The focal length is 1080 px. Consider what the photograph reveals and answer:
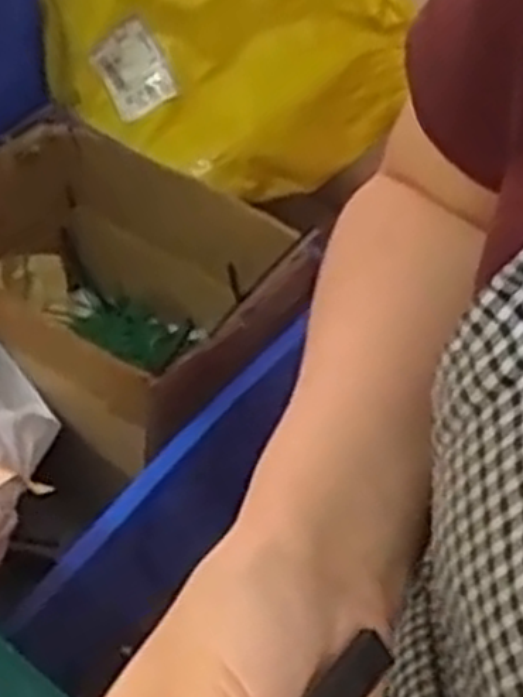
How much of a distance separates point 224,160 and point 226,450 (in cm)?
40.2

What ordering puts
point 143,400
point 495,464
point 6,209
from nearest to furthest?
point 495,464 → point 143,400 → point 6,209

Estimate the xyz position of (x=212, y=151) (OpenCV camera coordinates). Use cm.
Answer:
(-5.5, -21.6, 123.3)

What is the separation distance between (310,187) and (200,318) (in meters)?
0.202

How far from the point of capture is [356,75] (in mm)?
1293

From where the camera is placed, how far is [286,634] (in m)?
0.257

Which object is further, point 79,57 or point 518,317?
point 79,57

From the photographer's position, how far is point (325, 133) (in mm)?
1299

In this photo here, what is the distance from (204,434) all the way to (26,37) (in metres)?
0.544

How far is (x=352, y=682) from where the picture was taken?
0.257m

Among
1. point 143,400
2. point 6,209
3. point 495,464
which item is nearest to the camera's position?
point 495,464

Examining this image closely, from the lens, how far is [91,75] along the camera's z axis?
47.95 inches

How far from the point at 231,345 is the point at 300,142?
384 millimetres

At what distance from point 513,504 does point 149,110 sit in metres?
1.036

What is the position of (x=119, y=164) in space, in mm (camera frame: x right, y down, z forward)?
(-157, -201, 1219)

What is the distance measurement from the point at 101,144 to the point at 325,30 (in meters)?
0.277

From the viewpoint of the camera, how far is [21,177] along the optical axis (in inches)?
46.41

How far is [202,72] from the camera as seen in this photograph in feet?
4.092

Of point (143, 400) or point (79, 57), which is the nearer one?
point (143, 400)

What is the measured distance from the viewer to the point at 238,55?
1.225 meters

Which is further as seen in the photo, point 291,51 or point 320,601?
point 291,51

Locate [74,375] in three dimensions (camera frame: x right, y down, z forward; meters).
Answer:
(-0.174, 0.025, 1.006)

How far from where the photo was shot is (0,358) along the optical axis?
3.330ft
